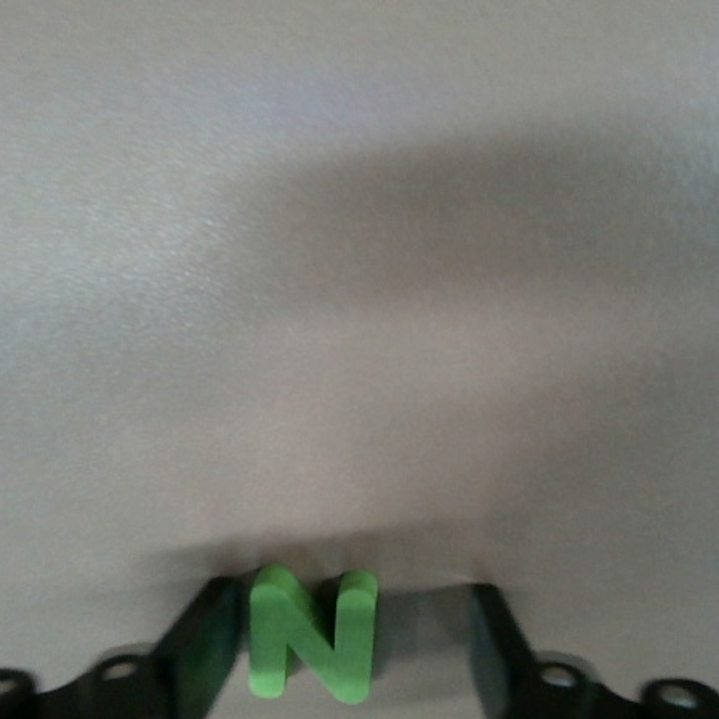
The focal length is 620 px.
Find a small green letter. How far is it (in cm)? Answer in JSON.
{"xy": [285, 623], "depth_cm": 14.5}
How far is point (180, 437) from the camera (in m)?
0.142
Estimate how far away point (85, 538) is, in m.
0.148
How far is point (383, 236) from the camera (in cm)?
13.0
